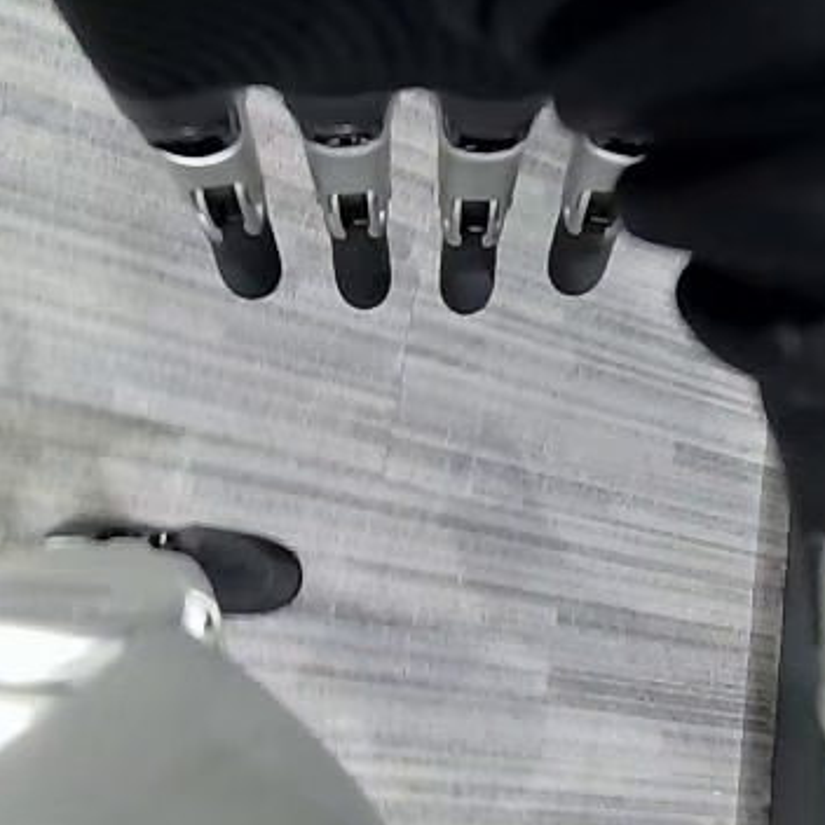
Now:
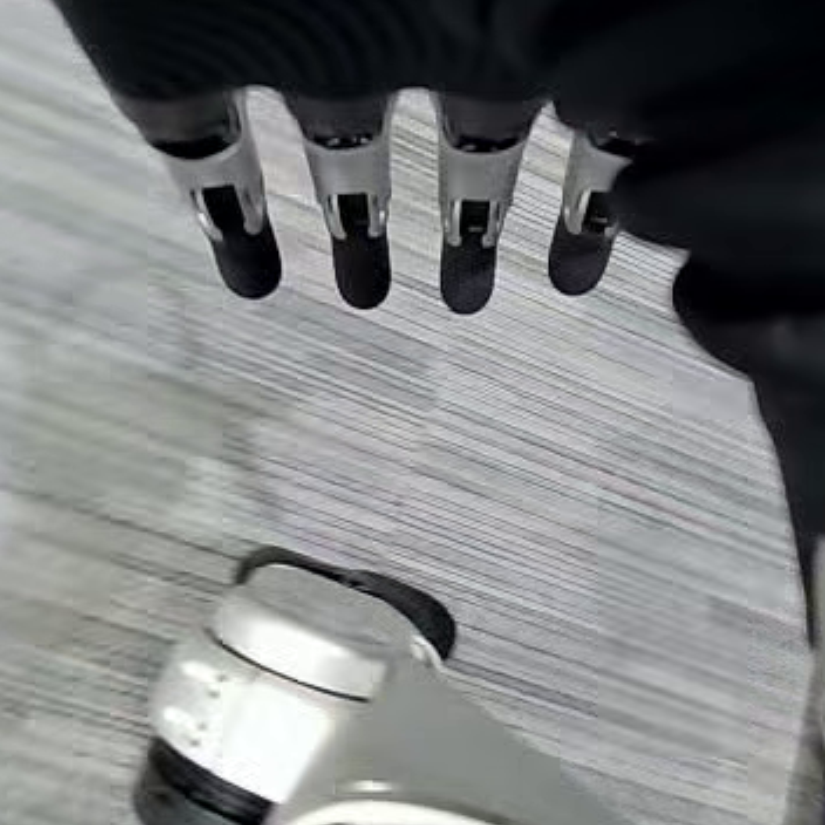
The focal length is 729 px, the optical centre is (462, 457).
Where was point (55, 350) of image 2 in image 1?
[0, 302]
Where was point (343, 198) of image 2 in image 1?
on the gripper
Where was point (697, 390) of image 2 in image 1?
[612, 291]
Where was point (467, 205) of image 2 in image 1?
on the gripper
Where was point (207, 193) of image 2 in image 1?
on the gripper
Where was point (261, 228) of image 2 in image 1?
on the gripper
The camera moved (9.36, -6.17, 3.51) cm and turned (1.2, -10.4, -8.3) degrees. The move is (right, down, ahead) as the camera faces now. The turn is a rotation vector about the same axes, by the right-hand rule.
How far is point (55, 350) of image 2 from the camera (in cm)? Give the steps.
Match in image 1: (0, 302)
Lens distortion: small
Corrected for the turn = (0, 302) rotated by (-1.2, 10.4, 8.3) degrees = (192, 281)
Shift in x = 192 - 55 = 137 px
Pixels from centre = 192 - 462 = -270 px
Depth = (focal length * move right - pixels from centre * move ahead) / shift = (729 * 9.36 - (-270) * 3.51) / 137 = (6823.44 - (-947.7)) / 137 = 7771.14 / 137 = 56.7 cm
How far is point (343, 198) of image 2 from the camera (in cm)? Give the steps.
Match in image 1: it moves with the camera, so can't triangulate
Estimated depth: about 17.3 cm
